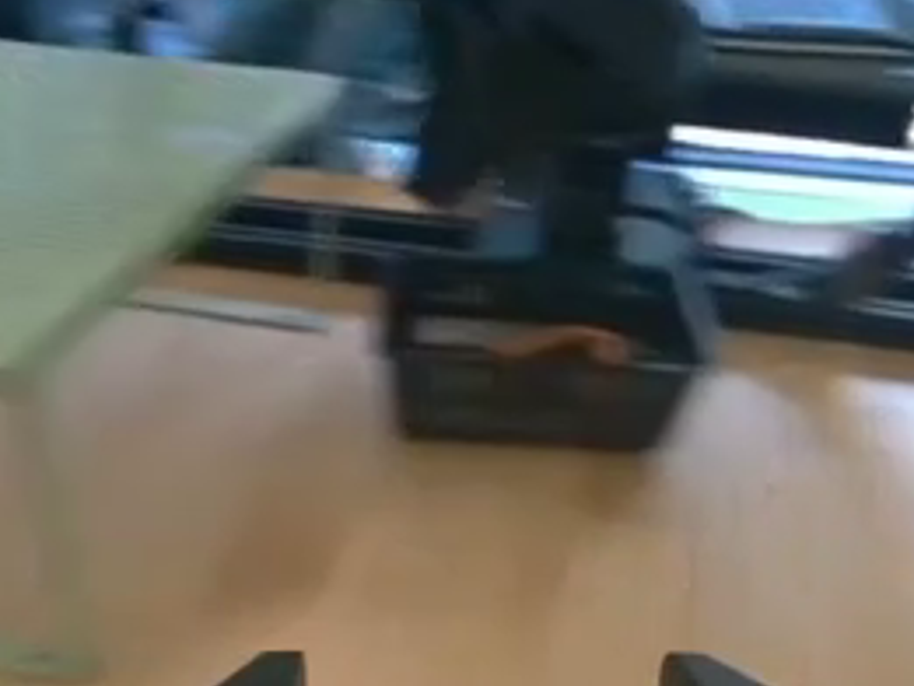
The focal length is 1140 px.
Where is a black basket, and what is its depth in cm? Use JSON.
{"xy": [485, 397], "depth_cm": 52.0}
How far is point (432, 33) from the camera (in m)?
0.46
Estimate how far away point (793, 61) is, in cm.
86.5
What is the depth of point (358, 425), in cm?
55.8
